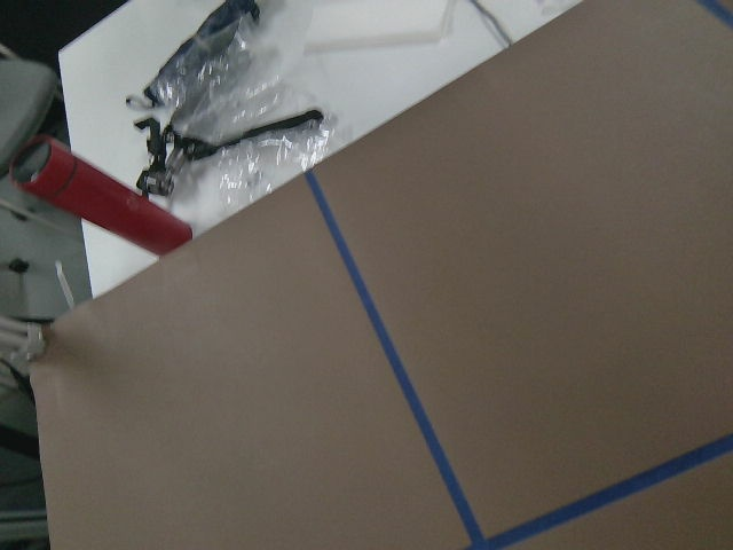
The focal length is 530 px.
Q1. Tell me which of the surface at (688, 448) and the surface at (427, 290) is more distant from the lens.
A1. The surface at (427, 290)

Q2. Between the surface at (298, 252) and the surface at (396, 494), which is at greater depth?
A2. The surface at (298, 252)

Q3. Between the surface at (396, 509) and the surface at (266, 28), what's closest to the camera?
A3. The surface at (396, 509)

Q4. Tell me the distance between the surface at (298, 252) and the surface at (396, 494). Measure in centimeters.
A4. About 21.4 cm

